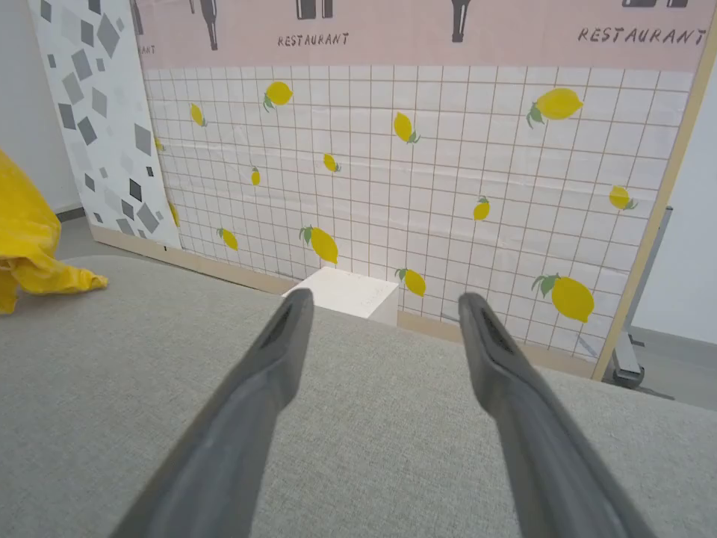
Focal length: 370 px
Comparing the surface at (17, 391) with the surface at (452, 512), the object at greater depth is the surface at (17, 391).
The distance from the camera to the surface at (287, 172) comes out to 91 cm.
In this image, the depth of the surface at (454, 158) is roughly 71 cm.
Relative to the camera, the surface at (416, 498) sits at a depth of 19 cm.
